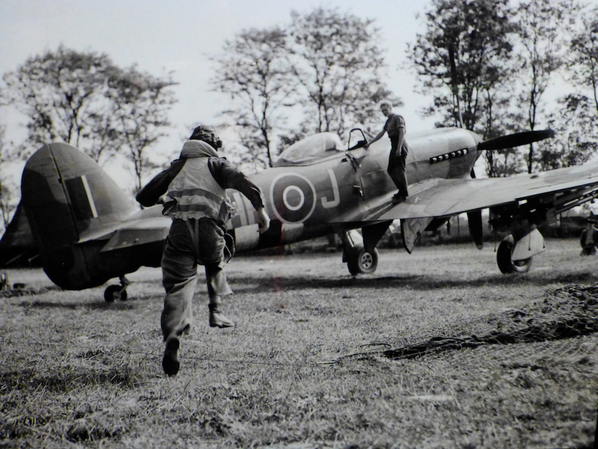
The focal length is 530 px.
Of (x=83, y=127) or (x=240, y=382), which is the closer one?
(x=240, y=382)

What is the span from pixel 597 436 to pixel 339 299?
5.80m

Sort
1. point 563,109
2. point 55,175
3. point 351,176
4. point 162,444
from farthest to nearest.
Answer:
1. point 563,109
2. point 351,176
3. point 55,175
4. point 162,444

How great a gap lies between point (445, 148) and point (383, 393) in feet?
30.6

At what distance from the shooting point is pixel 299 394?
3023 mm

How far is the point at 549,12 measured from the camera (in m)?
19.4

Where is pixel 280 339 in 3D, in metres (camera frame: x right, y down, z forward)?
(-0.16, 1.03, 4.76)

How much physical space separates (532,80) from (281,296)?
832 inches

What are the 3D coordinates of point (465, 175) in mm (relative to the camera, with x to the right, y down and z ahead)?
(3686, -1095, 11828)

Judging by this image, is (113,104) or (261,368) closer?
(261,368)

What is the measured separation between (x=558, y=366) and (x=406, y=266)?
34.6 ft

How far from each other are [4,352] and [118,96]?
26523 millimetres

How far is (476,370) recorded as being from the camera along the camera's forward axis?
10.3 feet

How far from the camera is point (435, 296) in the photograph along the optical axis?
722cm

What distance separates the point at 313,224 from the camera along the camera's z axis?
1003 centimetres

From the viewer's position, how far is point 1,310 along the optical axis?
8.51m

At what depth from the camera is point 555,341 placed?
3734 mm

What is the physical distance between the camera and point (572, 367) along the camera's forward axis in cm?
300

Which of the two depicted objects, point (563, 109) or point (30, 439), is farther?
point (563, 109)

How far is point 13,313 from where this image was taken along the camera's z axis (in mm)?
8078

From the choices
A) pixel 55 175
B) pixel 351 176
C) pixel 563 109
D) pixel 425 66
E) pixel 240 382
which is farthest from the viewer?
pixel 425 66

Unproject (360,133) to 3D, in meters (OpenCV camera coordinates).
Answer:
(1.24, -1.84, 10.71)

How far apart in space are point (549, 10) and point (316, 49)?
12.8m
